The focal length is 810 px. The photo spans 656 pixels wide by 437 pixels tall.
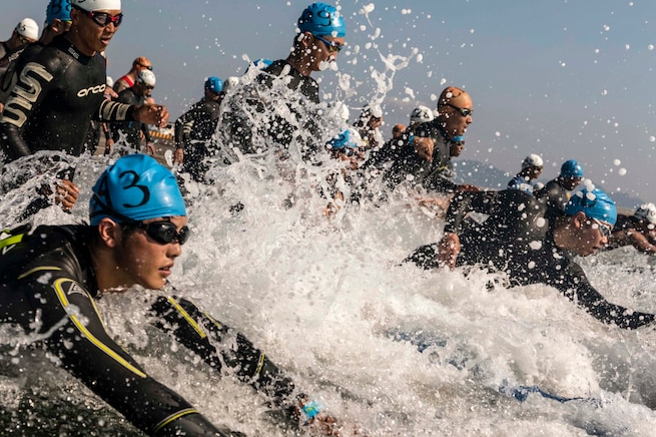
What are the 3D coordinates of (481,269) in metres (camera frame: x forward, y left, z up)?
(7.48, -1.40, -0.47)

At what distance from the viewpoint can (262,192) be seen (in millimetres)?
6184

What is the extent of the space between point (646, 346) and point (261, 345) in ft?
10.3

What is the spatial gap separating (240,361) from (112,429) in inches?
24.1

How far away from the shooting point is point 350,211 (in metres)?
8.17

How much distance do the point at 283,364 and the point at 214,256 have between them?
105cm

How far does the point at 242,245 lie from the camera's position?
230 inches

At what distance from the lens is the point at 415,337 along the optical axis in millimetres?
5777

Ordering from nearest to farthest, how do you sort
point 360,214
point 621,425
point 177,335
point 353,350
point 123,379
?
1. point 123,379
2. point 177,335
3. point 621,425
4. point 353,350
5. point 360,214

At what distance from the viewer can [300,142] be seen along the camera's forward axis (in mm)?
6234

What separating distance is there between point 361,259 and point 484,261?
1170 mm

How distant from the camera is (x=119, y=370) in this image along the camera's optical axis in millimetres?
2602

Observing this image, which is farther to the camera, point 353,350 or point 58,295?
point 353,350

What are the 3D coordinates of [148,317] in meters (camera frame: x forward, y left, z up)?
(3.73, 0.84, -0.46)

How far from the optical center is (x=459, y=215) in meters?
7.63

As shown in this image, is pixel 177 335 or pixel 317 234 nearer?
pixel 177 335

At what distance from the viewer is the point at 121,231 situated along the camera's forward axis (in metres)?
3.05

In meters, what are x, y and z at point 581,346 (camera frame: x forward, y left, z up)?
(6.37, -1.96, -0.99)

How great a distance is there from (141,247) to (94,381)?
613mm

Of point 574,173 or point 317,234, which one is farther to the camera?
point 574,173

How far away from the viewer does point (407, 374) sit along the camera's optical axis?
520 centimetres

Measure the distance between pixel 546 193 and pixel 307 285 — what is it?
340 cm

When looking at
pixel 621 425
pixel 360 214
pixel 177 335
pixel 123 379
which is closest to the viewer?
pixel 123 379
